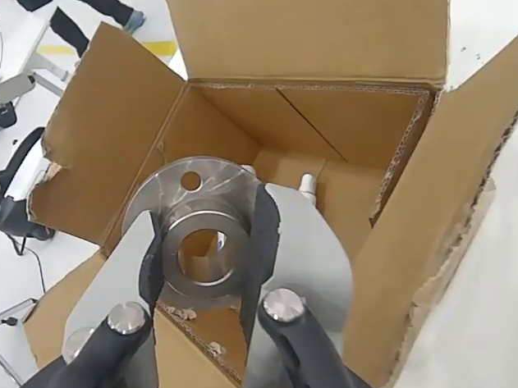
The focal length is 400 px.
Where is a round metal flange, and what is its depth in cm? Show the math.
Position in the image: (196, 194)
Edges: (176, 307), (197, 157)
Apparent span = √((197 - 176)² + (307 - 157)²) = 151 px
Physical span ≈ 5.2 cm
Depth = focal length × physical span / apparent span = 400 × 5.2 / 151 = 13.8 cm
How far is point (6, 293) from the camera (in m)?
2.661
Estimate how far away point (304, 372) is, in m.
0.074
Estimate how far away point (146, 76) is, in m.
0.433
